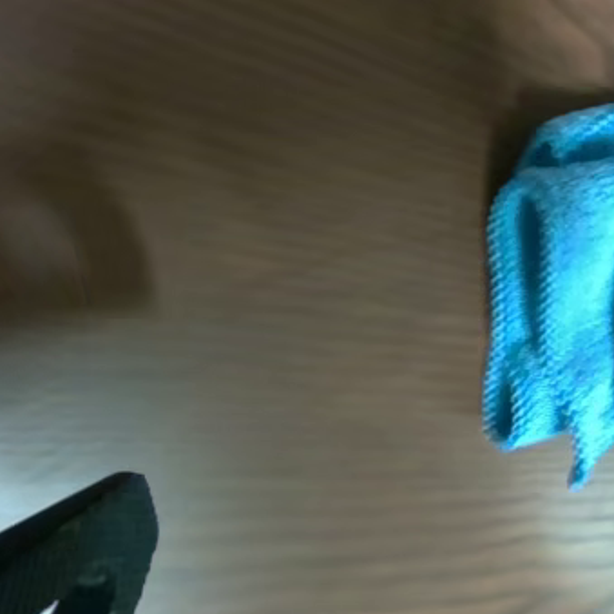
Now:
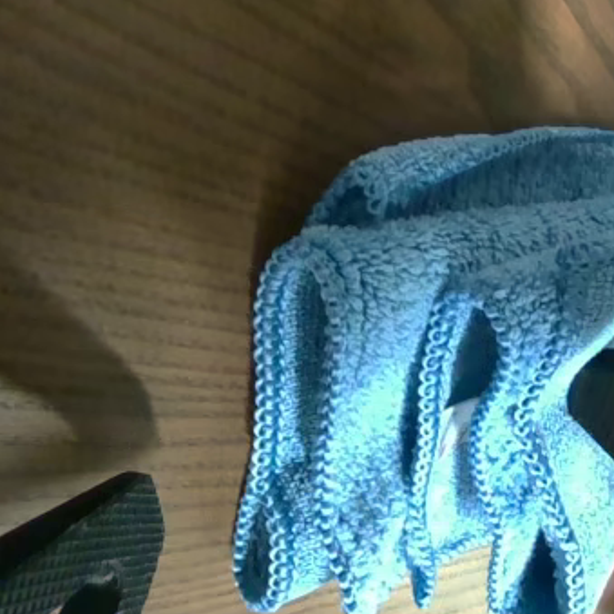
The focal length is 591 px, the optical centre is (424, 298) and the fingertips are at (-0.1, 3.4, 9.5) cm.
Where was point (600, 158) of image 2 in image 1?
out of view
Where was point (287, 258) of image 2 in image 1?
[508, 191]
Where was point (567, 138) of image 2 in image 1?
out of view
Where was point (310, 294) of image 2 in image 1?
[528, 215]
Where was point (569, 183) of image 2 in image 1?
out of view
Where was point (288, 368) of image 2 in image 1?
[514, 269]
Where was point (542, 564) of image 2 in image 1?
out of view
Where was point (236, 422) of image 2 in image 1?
[476, 318]
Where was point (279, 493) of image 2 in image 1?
[513, 359]
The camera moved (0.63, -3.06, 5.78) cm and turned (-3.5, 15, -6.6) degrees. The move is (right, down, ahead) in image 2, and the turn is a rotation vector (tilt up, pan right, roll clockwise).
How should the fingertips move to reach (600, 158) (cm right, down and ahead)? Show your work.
Same point in image 1: out of view, so can't triangulate
Estimated depth ≈ 15.2 cm
Right of the camera = (x - centre x) × depth / focal length = (600 - 424) × 15.2 / 591 = 4.5 cm
Down from the camera = (y - centre y) × depth / focal length = (158 - 298) × 15.2 / 591 = -3.6 cm
From the fingertips = (right, down, depth) - fingertips = (4.5, -3.6, 15.2) - (-0.1, 3.4, 9.5) = (4.6, -7.0, 5.7) cm
Is that point where the fingertips would close? no
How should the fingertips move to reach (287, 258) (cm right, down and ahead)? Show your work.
Same point in image 1: (508, 191)
Lens distortion: small
With the camera's turn undone = (508, 191) rotated by (3.5, -15, 6.6) degrees = (367, 155)
Disparity in y = 155 - 258 = -103 px
Pixels from centre = 155 - 298 = -143 px
Depth = (focal length × move down - pixels from centre × move ahead) / disparity = (591 × (-3.06) - (-143) × 5.78) / (-103) = (-1808.46 - (-826.54)) / (-103) = -981.92 / (-103) = 9.5 cm
Right of the camera = (x - centre x) × depth / focal length = (287 - 424) × 9.5 / 591 = -2.2 cm
Down from the camera = (y - centre y) × depth / focal length = (258 - 298) × 9.5 / 591 = -0.6 cm
From the fingertips = (right, down, depth) - fingertips = (-2.2, -0.6, 9.5) - (-0.1, 3.4, 9.5) = (-2.1, -4.0, 0.0) cm
Is that point where the fingertips would close? no
